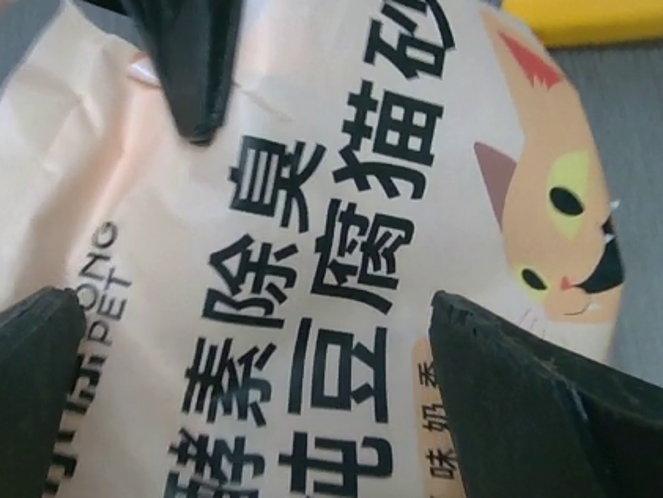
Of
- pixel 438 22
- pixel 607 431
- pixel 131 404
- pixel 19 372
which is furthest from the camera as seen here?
pixel 438 22

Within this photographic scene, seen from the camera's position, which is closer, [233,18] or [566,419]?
[566,419]

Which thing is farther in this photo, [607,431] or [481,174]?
[481,174]

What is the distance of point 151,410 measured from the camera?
13.9cm

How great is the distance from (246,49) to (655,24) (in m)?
0.205

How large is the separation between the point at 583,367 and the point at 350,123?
3.15 inches

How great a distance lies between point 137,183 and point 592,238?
0.129m

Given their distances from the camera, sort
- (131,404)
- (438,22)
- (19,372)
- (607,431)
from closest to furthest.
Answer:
(607,431) < (19,372) < (131,404) < (438,22)

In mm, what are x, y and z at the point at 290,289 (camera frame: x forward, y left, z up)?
(149, 10, -10)

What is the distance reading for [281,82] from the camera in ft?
0.483

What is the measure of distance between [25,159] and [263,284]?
6.6 centimetres

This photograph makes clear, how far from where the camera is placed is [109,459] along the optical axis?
0.133 meters

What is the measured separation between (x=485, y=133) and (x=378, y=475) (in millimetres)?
93

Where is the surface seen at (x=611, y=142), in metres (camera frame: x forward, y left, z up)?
(0.291, -0.126, 0.048)

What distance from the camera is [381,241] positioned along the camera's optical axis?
0.157 metres

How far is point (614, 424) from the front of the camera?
0.256ft

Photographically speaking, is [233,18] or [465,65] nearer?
[233,18]

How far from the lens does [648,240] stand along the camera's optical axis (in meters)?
0.280

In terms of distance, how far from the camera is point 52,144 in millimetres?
148

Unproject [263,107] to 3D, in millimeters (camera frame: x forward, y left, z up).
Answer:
(146, 16, 34)

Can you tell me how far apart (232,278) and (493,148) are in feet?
0.262

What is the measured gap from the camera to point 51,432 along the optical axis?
0.126 metres

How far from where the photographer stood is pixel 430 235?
0.163 meters
